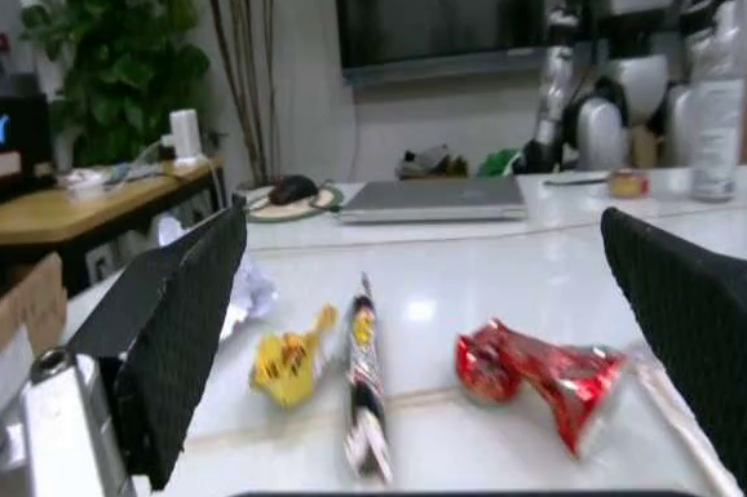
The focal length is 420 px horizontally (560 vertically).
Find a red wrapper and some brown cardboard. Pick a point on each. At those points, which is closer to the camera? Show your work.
Red wrapper: pixel (578, 380), depth: about 25.9 cm
Brown cardboard: pixel (35, 305), depth: about 42.7 cm
Comparison: 25.9 < 42.7
Closer: red wrapper
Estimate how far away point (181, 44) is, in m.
2.64
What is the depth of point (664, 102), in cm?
96.2
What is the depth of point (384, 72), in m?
2.39
